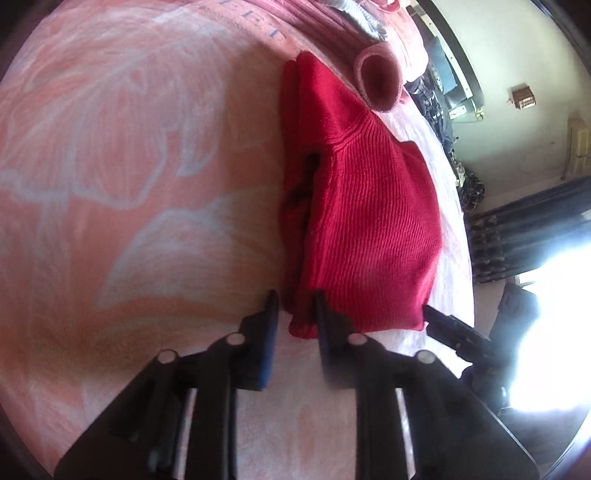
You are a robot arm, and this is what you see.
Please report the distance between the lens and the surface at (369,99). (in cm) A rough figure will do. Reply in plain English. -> It's roughly 30 centimeters from the lens.
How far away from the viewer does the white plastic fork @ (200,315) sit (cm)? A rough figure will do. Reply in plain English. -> I don't see a white plastic fork.
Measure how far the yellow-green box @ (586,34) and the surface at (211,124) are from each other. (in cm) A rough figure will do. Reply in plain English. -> This photo doesn't show any yellow-green box.
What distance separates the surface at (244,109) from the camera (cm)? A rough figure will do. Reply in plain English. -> It's roughly 13 centimeters from the lens.
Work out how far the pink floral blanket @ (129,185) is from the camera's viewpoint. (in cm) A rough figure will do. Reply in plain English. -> Roughly 8 centimeters.
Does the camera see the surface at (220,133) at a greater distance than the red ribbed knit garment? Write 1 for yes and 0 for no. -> 0
